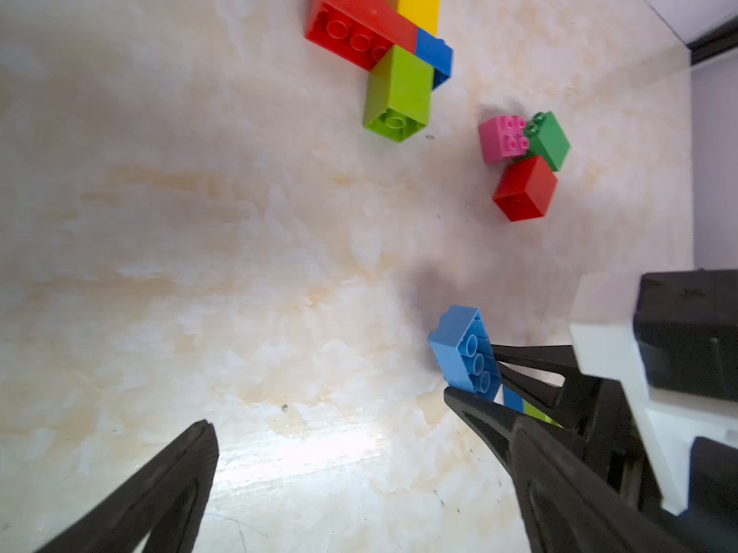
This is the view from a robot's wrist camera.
### I'd like the distance from the camera to point (122, 106). [millimeters]
141 millimetres

### Could you estimate how far point (466, 140) is from the camera (millimeters)?
259 millimetres

### ok so point (713, 472) and point (288, 19), which one is further away from the camera in this shot
point (288, 19)

### distance camera point (202, 85)
[millimeters]
159 millimetres

